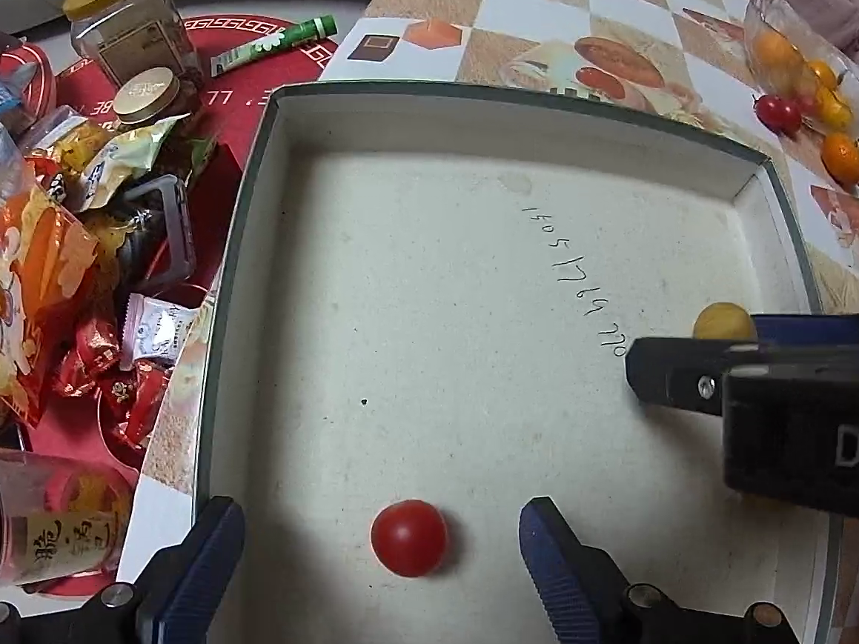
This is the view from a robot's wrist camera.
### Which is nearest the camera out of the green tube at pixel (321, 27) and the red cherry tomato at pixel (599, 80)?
red cherry tomato

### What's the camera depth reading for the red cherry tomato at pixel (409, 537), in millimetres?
114

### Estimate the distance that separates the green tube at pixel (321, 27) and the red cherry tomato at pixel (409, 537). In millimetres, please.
563

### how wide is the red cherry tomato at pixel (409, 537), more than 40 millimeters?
no

